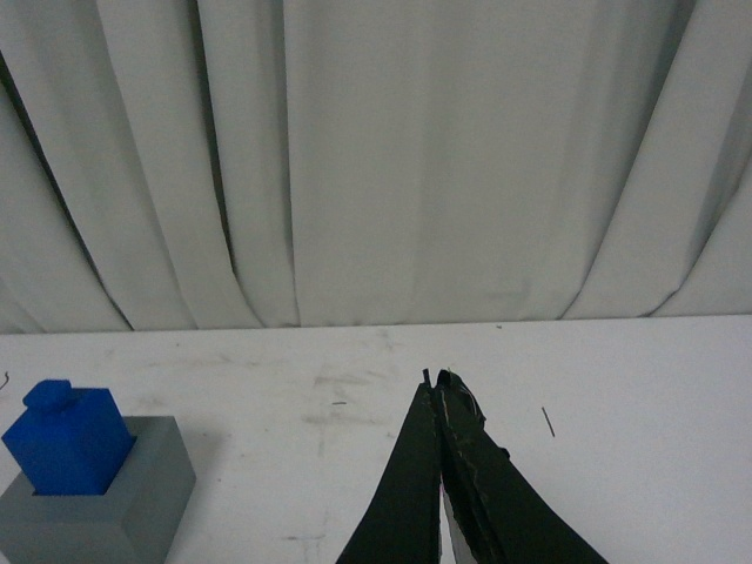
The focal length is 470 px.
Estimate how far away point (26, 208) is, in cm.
46.5
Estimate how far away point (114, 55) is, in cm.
37.4
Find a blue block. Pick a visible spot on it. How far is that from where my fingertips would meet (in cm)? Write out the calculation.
Where the fingertips would meet: pixel (413, 392), depth ≈ 10.0 cm
Blue block: pixel (66, 440), depth ≈ 27.7 cm
Forward = object depth − fingertip depth = 27.7 − 10.0 = 17.7 cm
Right of the fingertips ≈ -19.4 cm
Down from the fingertips ≈ 6.9 cm
Total distance = √(forward² + right² + down²) = √(17.7² + (-19.4)² + 6.9²) = 27.2 cm
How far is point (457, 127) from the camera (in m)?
0.430
